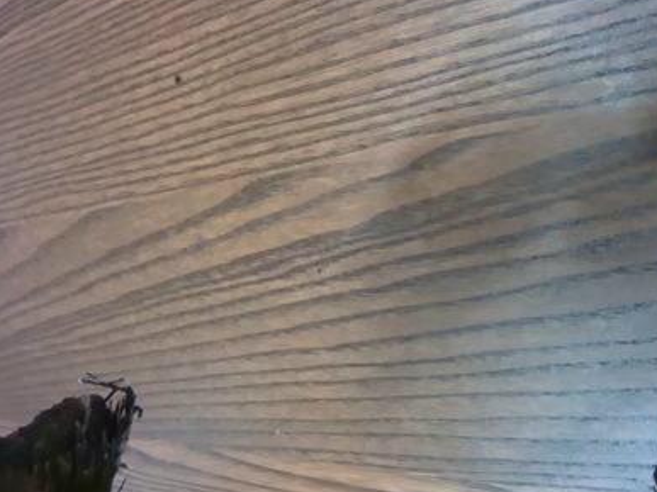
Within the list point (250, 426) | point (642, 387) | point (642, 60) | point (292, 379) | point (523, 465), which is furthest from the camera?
point (250, 426)

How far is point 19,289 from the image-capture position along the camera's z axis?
0.317 m

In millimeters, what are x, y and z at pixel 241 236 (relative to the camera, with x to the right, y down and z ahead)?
(-32, -4, 216)

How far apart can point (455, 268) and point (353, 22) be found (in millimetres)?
81

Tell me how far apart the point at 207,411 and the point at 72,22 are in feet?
0.570

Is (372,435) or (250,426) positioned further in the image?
(250,426)

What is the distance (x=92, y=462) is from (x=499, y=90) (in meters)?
0.125

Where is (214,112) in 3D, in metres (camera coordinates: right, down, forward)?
(-0.040, -0.048, 0.203)

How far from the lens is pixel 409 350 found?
19.0 centimetres

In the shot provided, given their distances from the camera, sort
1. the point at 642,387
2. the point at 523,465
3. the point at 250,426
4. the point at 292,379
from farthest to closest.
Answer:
the point at 250,426 > the point at 292,379 > the point at 523,465 > the point at 642,387

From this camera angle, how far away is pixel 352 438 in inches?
8.65

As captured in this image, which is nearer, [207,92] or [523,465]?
[523,465]

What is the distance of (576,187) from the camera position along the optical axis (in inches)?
5.59

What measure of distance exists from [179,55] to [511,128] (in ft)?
0.406

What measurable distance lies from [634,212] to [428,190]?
0.193ft

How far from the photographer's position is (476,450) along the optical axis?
0.189m

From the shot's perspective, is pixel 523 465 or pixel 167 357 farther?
pixel 167 357

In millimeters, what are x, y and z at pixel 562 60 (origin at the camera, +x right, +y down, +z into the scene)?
(60, -48, 134)

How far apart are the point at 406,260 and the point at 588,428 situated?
77 mm

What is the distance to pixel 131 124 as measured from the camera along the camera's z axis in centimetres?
22.8

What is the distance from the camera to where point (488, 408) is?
181 mm

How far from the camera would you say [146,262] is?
251 mm

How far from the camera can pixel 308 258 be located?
0.202m
